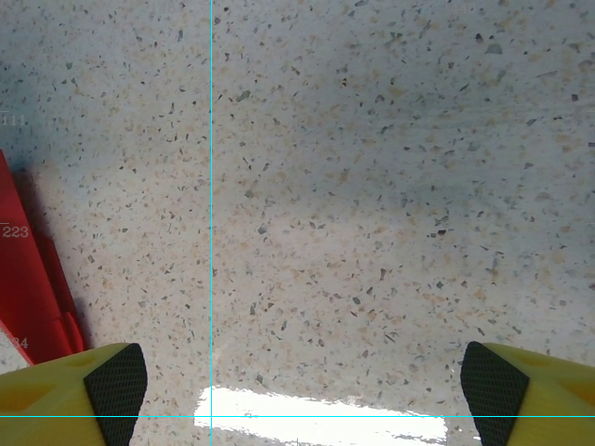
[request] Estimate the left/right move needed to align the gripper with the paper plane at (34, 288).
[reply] Left: 141 millimetres
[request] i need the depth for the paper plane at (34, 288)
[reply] 189 millimetres
